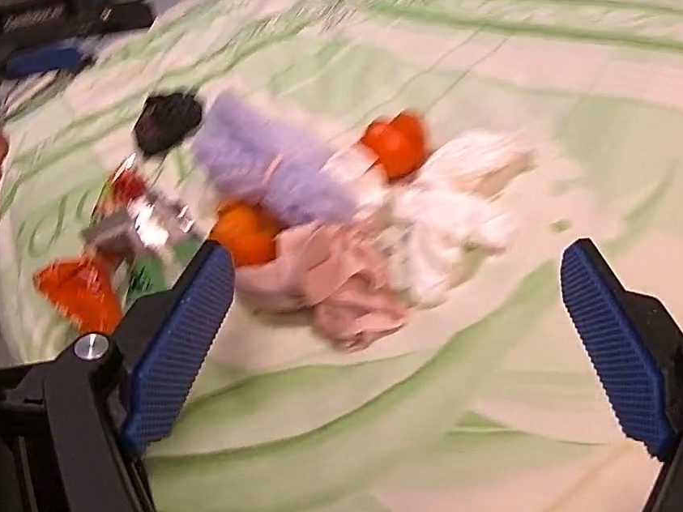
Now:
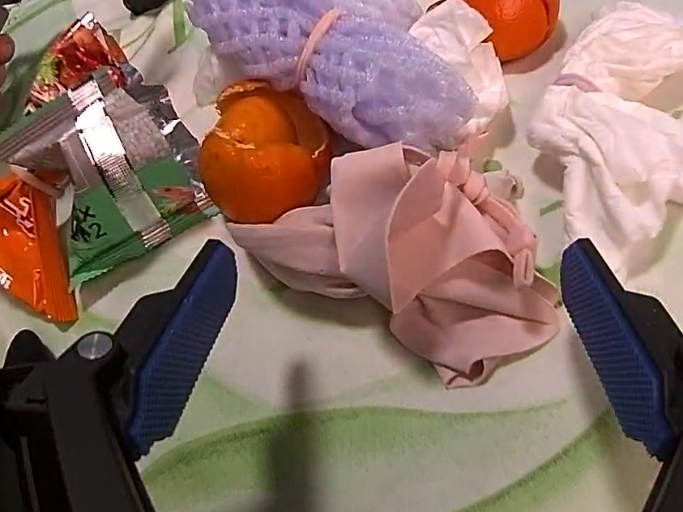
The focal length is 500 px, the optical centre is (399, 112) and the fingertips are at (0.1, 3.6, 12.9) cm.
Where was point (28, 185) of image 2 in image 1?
[95, 263]
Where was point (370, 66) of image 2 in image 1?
[298, 184]
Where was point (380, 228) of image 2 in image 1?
[302, 264]
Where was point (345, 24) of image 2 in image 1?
[288, 161]
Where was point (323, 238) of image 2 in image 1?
[276, 274]
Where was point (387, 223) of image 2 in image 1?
[305, 261]
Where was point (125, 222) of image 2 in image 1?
[167, 282]
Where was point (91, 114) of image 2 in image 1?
[143, 216]
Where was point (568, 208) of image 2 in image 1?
[410, 254]
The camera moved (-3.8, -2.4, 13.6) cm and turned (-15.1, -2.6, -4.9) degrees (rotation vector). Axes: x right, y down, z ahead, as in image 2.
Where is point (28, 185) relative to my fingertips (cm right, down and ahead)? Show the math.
Same point in image 1: (95, 263)
Lens distortion: large, but it mostly cancels out here
Corrected for the turn = (95, 263) rotated by (15.1, 2.6, 4.9) degrees = (130, 101)
Shift in x = 130 - 28 = 102 px
Pixels from centre = 130 - 399 = -269 px
Depth = (focal length · move right - pixels from centre · move ahead) / shift = (500 · (-3.8) - (-269) · 13.6) / 102 = (-1900 - (-3658.4)) / 102 = 1758.4 / 102 = 17.2 cm
Right of the camera ≈ -16.2 cm
Down from the camera ≈ 3.3 cm
Offset = (right, down, depth) - fingertips = (-16.2, 3.3, 17.2) - (0.1, 3.6, 12.9) = (-16.3, -0.3, 4.3) cm
Would the fingertips close on that exact spot? no
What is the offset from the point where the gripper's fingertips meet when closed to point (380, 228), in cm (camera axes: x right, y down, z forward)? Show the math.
Same point in image 1: (302, 264)
Lens distortion: too large to triangulate
Depth by eye ≈ 13.0 cm
Right of the camera = (x - centre x) · depth / focal length = (380 - 399) · 13.0 / 500 = -0.5 cm
Down from the camera = (y - centre y) · depth / focal length = (228 - 112) · 13.0 / 500 = 3.0 cm
Offset = (right, down, depth) - fingertips = (-0.5, 3.0, 13.0) - (0.1, 3.6, 12.9) = (-0.6, -0.6, 0.1) cm
Would the fingertips close on that exact spot? yes
